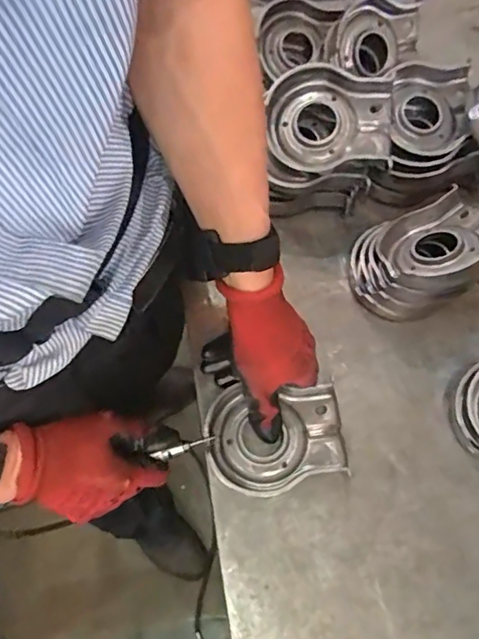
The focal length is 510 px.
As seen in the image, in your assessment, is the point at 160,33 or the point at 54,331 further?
the point at 54,331

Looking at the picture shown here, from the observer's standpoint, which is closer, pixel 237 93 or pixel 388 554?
pixel 237 93

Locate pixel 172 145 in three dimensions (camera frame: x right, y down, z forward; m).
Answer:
(-0.042, -0.108, 0.331)

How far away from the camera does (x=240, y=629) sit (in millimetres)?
409

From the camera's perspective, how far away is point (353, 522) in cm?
44.8

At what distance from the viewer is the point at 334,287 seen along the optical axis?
53.5 cm

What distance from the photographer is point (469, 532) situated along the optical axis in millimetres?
441

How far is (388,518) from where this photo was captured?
0.450 meters

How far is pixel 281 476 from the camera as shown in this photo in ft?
1.465

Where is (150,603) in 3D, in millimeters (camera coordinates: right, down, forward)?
(-187, 602, 1063)

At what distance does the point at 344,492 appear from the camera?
18.10 inches

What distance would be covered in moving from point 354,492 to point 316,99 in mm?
381

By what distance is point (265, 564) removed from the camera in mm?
429

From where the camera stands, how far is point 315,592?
0.422 meters

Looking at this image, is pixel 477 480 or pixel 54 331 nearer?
pixel 54 331

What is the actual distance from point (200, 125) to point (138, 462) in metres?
0.275

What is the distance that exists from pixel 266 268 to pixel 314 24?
395 millimetres

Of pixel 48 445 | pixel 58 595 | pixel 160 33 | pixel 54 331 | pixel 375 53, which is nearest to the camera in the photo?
pixel 160 33

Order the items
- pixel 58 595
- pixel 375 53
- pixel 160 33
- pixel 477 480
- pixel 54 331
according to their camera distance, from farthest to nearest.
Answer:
pixel 58 595
pixel 375 53
pixel 477 480
pixel 54 331
pixel 160 33

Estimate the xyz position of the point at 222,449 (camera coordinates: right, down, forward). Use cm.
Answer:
(-1.5, 11.8, 45.6)

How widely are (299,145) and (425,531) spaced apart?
1.241 ft

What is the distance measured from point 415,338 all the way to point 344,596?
25.0 cm

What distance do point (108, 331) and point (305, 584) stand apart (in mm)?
269
